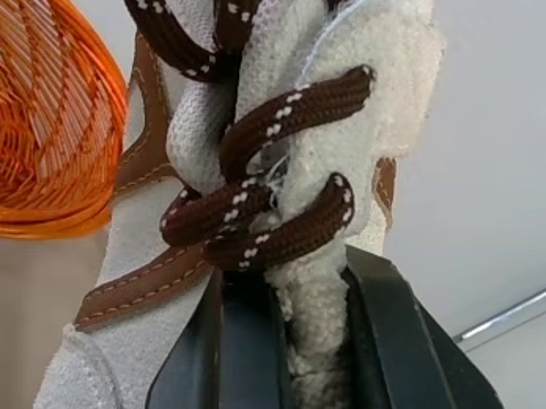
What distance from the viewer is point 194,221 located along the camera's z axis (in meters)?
0.08

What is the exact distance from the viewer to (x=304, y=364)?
0.07 m

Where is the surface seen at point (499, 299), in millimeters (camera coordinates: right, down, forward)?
(317, 134, 878)

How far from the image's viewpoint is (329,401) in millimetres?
72

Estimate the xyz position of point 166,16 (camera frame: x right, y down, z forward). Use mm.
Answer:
(-12, -22, 72)

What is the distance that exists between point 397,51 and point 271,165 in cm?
2.1

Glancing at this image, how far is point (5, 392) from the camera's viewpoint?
0.961ft

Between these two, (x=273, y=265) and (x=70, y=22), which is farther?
(x=70, y=22)

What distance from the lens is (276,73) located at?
74 mm

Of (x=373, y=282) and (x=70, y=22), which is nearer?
(x=373, y=282)

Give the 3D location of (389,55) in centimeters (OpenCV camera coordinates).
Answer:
(1.4, -1.8, 7.7)

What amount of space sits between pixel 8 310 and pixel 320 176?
30.3 centimetres

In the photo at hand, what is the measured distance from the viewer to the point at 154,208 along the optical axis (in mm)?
114

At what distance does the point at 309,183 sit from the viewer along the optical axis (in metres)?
0.07

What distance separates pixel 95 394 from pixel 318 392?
0.04 metres

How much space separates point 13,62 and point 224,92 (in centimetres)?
34.0

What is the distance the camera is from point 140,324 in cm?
9.4

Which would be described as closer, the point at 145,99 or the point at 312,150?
the point at 312,150

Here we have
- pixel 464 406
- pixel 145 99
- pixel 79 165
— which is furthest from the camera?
pixel 79 165

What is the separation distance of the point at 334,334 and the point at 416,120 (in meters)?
0.03

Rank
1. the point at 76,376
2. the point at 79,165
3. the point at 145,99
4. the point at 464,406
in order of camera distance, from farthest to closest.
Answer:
the point at 79,165
the point at 145,99
the point at 76,376
the point at 464,406

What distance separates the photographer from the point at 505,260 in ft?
2.71
